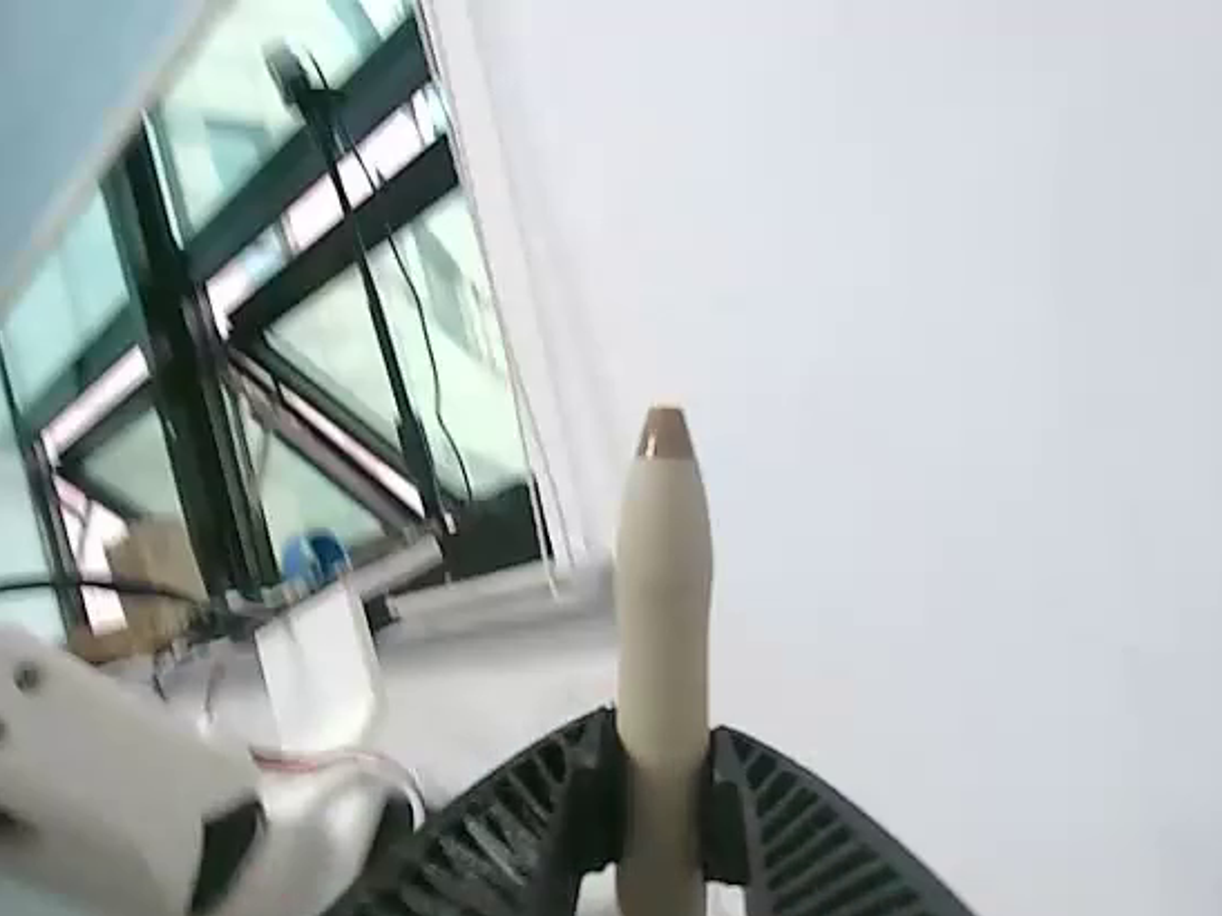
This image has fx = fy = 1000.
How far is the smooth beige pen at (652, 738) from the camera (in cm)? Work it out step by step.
Real span ≈ 1.1 cm
Edges: (619, 738), (709, 738)
Span in pixels = 709 − 619 = 90 px
Depth = focal length × real span / span in pixels = 1000 × 1.1 / 90 = 12.2 cm
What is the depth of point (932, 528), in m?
0.53
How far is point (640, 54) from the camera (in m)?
0.59
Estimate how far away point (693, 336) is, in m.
0.60
